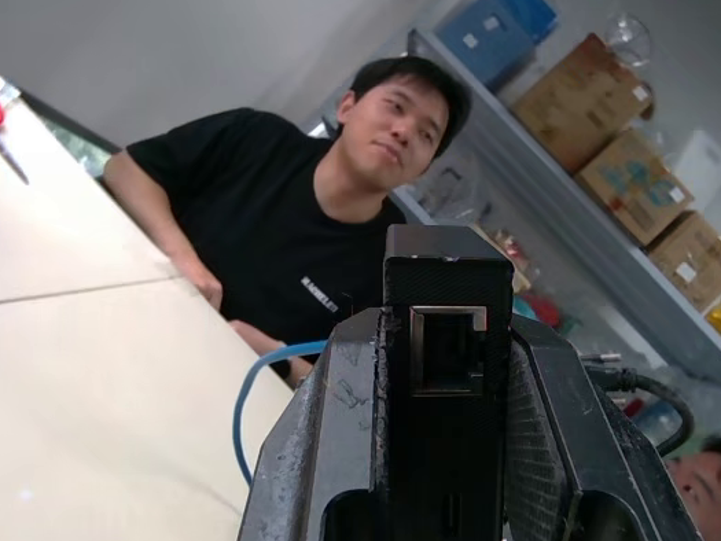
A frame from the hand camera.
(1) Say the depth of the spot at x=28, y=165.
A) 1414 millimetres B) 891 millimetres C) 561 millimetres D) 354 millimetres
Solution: C) 561 millimetres
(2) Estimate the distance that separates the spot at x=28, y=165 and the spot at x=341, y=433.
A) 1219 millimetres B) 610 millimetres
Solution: B) 610 millimetres
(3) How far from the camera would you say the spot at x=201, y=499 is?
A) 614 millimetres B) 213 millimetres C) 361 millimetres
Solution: C) 361 millimetres
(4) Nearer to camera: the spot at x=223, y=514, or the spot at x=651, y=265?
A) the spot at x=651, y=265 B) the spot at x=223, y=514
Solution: B) the spot at x=223, y=514
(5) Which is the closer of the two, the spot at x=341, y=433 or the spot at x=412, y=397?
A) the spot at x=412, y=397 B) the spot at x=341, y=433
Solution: B) the spot at x=341, y=433
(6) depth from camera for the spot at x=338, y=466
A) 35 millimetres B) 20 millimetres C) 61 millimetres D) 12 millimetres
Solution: C) 61 millimetres
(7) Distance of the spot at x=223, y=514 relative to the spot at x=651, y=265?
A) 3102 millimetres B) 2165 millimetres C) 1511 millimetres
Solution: C) 1511 millimetres
